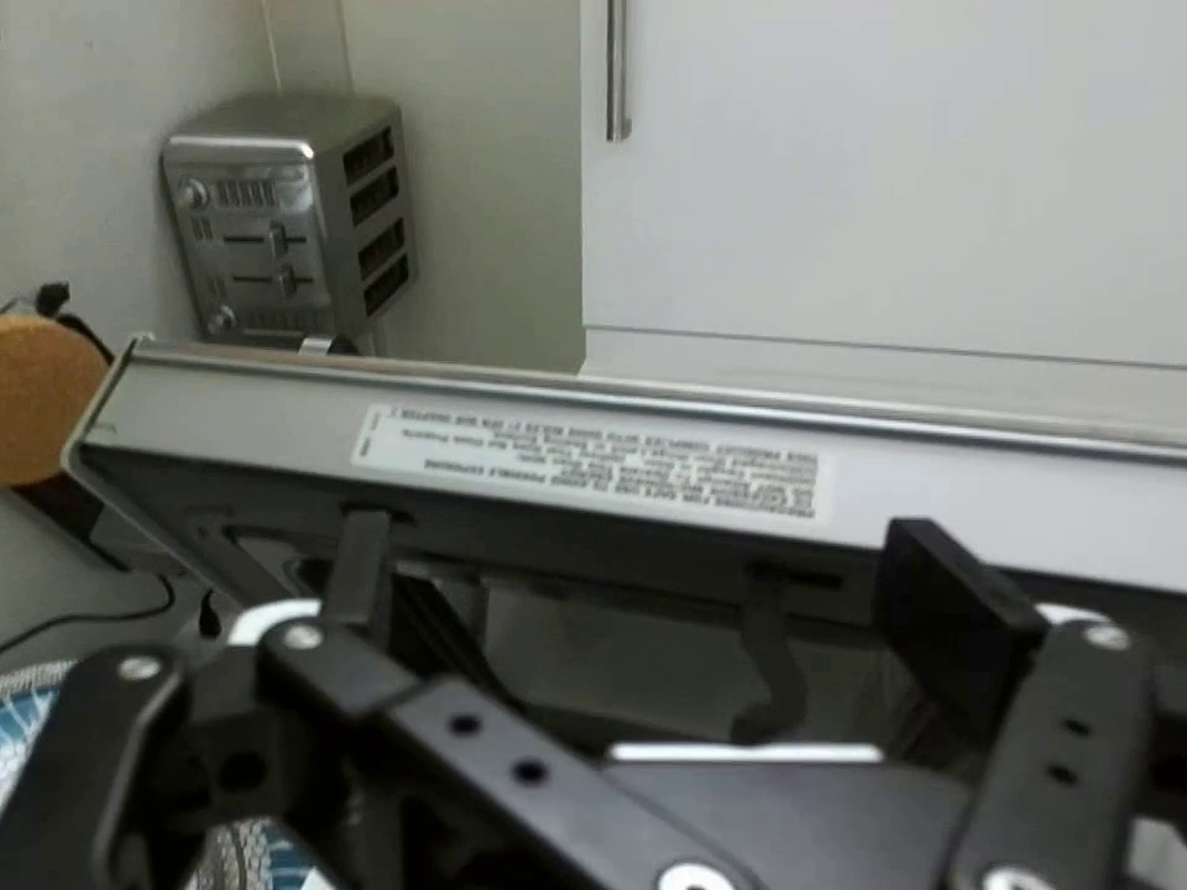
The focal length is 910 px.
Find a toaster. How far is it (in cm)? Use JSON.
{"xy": [282, 210], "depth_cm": 96.5}
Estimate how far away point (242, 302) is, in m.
1.03
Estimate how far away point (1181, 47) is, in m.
0.63
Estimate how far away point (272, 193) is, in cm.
95.8
